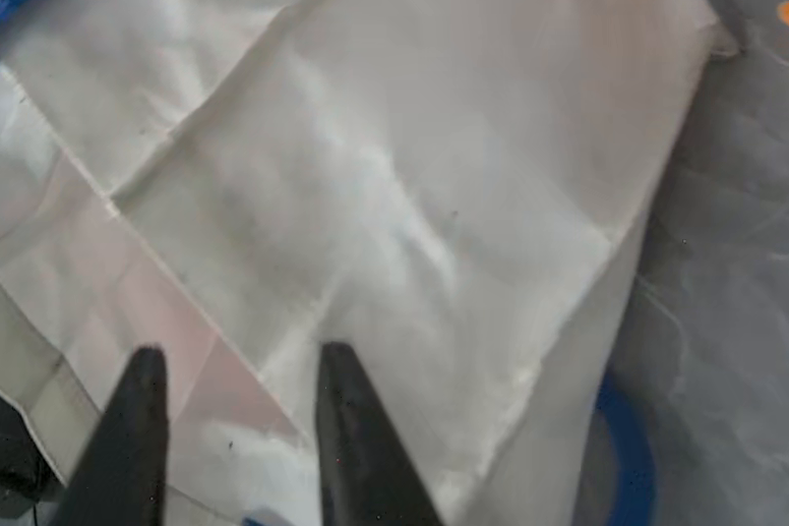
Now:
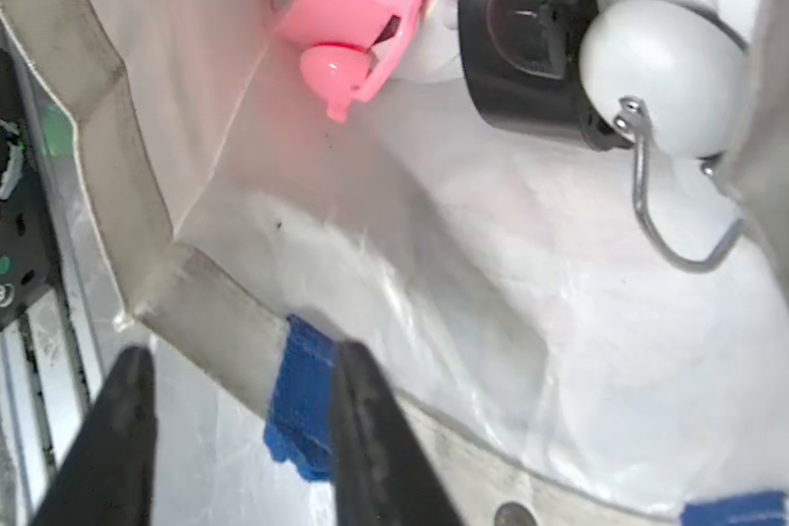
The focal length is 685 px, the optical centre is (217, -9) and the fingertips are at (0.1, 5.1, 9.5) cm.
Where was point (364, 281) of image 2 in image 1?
[304, 475]
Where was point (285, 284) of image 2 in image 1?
[239, 493]
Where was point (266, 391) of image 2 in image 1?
out of view
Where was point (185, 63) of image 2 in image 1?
[137, 329]
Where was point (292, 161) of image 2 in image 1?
[244, 385]
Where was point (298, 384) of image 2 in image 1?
out of view
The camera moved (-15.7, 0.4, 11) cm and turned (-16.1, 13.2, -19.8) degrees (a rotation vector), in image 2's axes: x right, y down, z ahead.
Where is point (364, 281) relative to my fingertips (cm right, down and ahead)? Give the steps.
Same point in image 1: (304, 475)
Lens distortion: small
With the camera's turn undone = (304, 475) rotated by (16.1, -13.2, 19.8) degrees = (27, 213)
Shift in x = 27 - 364 = -337 px
Pixels from centre = 27 - 217 = -190 px
Depth = (focal length * move right - pixels from centre * move ahead) / shift = (685 * (-15.7) - (-190) * 11) / (-337) = (-10754.5 - (-2090)) / (-337) = -8664.5 / (-337) = 25.7 cm
Right of the camera ≈ 5.5 cm
Down from the camera ≈ 10.2 cm
Offset = (right, down, depth) - fingertips = (5.5, 10.2, 25.7) - (0.1, 5.1, 9.5) = (5.4, 5.1, 16.2) cm
Between the fingers? no
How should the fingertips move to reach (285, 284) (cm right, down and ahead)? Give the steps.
Same point in image 1: (239, 493)
Lens distortion: small
With the camera's turn undone = (239, 493) rotated by (16.1, -13.2, 19.8) degrees = (-35, 214)
Shift in x = -35 - 285 = -320 px
Pixels from centre = -35 - 217 = -252 px
Depth = (focal length * move right - pixels from centre * move ahead) / shift = (685 * (-15.7) - (-252) * 11) / (-320) = (-10754.5 - (-2772)) / (-320) = -7982.5 / (-320) = 24.9 cm
Right of the camera ≈ 2.5 cm
Down from the camera ≈ 9.9 cm
Offset = (right, down, depth) - fingertips = (2.5, 9.9, 24.9) - (0.1, 5.1, 9.5) = (2.4, 4.8, 15.4) cm
Between the fingers? no
